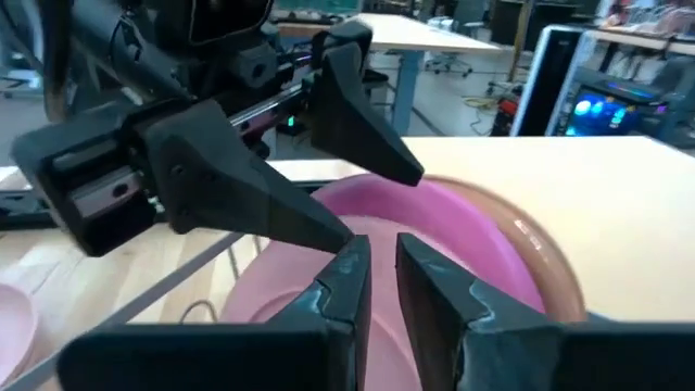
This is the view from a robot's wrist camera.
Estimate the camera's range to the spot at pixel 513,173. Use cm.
72 centimetres
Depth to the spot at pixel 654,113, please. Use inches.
99 inches
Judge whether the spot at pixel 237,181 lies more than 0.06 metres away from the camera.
yes
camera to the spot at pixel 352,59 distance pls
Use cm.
20 centimetres
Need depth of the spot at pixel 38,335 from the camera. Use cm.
33 centimetres
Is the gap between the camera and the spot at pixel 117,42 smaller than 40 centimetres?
yes
